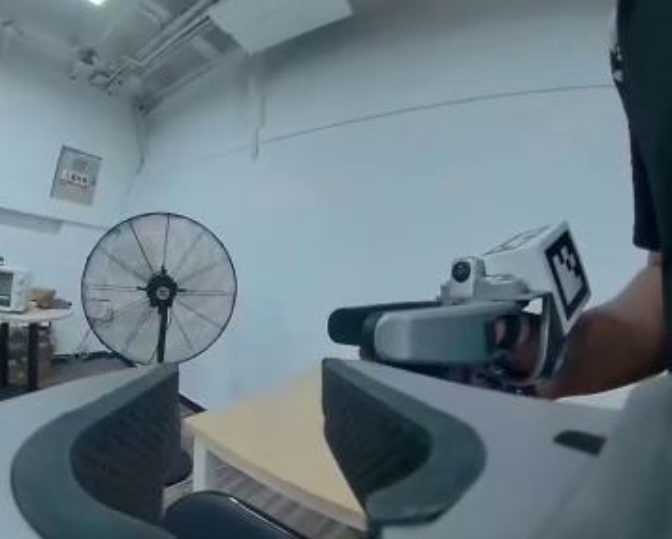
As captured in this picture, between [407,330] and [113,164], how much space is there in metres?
3.618

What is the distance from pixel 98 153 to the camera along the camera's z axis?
224.9 cm

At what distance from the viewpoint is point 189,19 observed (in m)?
1.608

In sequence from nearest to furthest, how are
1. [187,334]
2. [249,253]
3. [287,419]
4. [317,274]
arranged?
[287,419] → [187,334] → [317,274] → [249,253]

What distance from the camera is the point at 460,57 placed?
1.480m

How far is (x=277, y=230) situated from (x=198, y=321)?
0.835m

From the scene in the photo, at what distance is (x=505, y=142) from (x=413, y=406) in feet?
5.721

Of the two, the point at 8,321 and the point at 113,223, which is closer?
the point at 8,321

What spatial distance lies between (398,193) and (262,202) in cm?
95.3

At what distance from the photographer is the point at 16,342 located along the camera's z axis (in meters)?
1.505

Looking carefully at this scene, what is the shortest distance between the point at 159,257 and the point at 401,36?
2084 millimetres

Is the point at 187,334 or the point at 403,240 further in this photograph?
the point at 403,240

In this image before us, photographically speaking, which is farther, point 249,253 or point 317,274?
point 249,253

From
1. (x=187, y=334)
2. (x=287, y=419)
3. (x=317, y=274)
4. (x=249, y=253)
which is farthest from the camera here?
(x=249, y=253)

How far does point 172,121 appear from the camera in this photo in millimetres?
2508

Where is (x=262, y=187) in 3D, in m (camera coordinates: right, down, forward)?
(-0.524, -0.604, 1.986)

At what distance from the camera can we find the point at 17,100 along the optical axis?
1.299 m

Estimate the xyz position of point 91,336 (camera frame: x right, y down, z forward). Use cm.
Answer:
(-260.7, 84.3, 237.6)

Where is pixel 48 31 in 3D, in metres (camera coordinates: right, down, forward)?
(-2.544, -2.248, 1.193)

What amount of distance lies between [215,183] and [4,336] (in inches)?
86.82

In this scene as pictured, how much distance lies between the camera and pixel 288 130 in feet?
6.302

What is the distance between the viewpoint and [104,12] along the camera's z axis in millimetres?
1329

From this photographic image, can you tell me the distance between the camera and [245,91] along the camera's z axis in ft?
6.929
